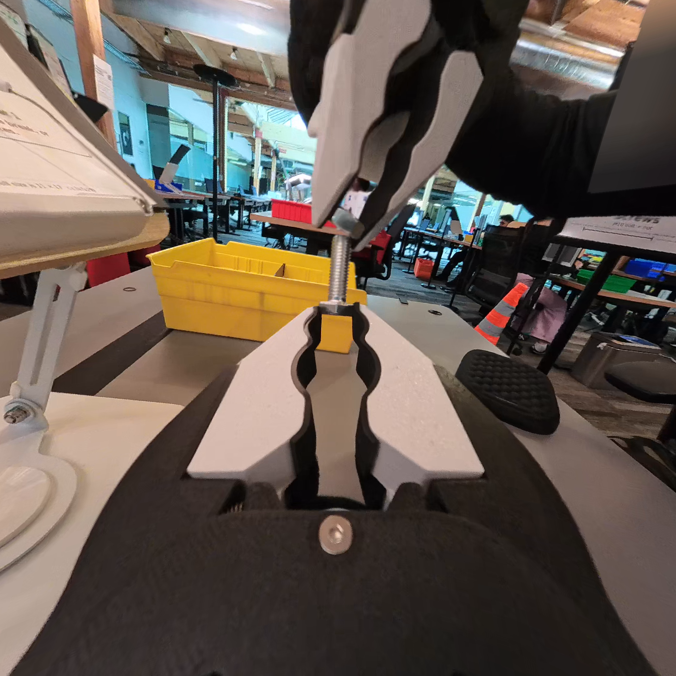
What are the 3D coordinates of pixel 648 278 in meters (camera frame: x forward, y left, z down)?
(2.457, -2.689, -0.514)

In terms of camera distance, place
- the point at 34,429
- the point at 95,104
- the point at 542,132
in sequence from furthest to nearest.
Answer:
the point at 95,104 > the point at 542,132 > the point at 34,429

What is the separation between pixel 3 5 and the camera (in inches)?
28.80

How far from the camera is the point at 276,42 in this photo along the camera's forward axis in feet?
10.614

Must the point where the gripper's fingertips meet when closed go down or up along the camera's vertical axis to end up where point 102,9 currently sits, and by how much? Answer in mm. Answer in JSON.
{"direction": "up", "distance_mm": 4154}

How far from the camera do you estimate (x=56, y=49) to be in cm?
408.6

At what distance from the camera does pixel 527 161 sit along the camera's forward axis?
0.282 m

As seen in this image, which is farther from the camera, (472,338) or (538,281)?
(538,281)

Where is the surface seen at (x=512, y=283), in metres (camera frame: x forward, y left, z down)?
(2.257, -1.388, -0.430)

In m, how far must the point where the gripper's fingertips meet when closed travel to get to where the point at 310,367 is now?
0.054

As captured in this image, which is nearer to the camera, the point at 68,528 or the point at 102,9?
the point at 68,528

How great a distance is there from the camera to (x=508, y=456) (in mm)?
66

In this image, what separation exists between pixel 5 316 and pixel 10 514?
2.322 meters

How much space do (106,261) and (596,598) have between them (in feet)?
9.262

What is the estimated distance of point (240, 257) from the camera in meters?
0.548

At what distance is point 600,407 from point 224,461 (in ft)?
8.507

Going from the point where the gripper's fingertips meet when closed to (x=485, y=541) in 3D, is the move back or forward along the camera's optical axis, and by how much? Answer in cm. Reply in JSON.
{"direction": "back", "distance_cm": 10.3}

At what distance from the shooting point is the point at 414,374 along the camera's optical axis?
9.0cm

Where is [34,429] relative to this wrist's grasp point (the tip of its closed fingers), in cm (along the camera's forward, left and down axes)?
(6.3, 23.0, 8.5)

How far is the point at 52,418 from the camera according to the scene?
23.2 cm

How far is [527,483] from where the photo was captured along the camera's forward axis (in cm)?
6.1

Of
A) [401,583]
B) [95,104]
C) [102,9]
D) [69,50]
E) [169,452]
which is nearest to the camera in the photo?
[401,583]

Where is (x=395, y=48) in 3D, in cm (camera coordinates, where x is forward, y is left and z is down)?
(10.8, -2.2, -11.0)

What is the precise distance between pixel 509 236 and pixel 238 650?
273.6 cm

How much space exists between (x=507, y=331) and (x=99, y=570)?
3.179 m

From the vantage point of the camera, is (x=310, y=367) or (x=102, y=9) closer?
(x=310, y=367)

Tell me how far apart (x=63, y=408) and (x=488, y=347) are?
2.034ft
